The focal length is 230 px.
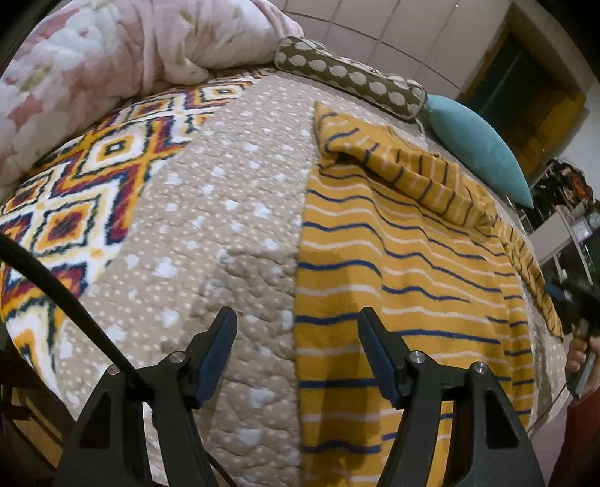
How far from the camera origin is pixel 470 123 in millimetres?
395

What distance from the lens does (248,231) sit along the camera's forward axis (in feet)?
0.595

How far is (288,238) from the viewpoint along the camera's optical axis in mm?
190

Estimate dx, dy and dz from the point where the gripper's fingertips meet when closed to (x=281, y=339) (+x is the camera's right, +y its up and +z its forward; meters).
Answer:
(-0.010, -0.022, 0.011)

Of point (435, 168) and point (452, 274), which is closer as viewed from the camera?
point (452, 274)

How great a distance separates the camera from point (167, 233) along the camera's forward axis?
15.8 centimetres

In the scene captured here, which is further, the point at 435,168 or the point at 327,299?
the point at 435,168

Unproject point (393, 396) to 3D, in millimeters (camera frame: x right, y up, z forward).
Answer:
(33, -50, 63)

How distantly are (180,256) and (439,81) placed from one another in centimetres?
232.3

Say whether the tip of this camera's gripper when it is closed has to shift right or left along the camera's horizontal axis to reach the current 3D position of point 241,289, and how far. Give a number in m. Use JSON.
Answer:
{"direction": "left", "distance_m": 0.038}

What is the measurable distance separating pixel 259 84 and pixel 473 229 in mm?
479

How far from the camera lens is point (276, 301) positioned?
6.13 inches

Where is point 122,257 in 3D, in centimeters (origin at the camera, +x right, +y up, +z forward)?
(-12.8, -0.4, 13.3)

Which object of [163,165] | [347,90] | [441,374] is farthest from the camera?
[347,90]

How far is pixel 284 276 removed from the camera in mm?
169

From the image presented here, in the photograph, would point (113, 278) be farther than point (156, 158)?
No

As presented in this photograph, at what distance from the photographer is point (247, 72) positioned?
43.4cm

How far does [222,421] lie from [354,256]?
5.72 inches

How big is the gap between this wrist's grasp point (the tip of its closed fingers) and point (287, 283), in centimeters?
3.9

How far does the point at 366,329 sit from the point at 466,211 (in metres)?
0.276

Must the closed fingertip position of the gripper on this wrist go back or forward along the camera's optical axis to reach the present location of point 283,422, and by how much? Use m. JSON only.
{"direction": "back", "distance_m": 0.022}

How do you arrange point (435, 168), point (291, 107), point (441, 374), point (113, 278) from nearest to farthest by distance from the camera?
point (441, 374) → point (113, 278) → point (435, 168) → point (291, 107)

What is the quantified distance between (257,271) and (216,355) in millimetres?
88

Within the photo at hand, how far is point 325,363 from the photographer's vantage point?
0.430ft

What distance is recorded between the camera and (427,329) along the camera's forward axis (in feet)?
0.517

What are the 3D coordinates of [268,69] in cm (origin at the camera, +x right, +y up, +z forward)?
(-8.0, 49.0, 47.7)

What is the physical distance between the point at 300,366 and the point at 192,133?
0.901ft
